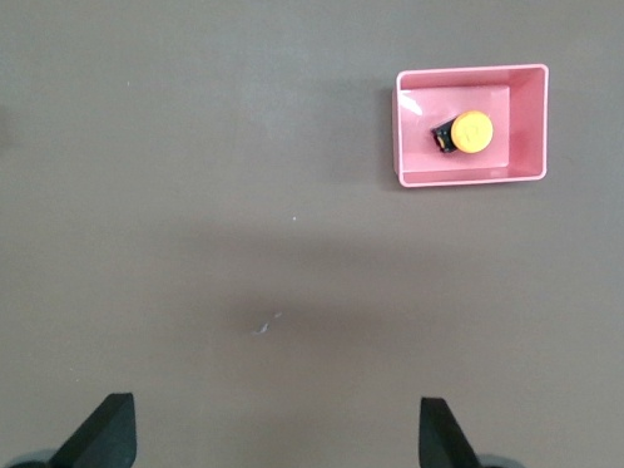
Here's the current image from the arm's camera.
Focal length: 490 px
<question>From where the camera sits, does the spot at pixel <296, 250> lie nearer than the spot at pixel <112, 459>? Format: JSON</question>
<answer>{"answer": false}</answer>
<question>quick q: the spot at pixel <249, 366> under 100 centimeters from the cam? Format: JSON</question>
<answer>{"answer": true}</answer>
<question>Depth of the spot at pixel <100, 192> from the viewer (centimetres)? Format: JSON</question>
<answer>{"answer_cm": 54.0}</answer>
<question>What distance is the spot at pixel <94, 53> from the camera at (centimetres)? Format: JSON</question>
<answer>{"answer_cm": 51.3}</answer>
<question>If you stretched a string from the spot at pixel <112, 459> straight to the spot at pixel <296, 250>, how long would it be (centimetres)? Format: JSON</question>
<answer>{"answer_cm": 42.5}</answer>
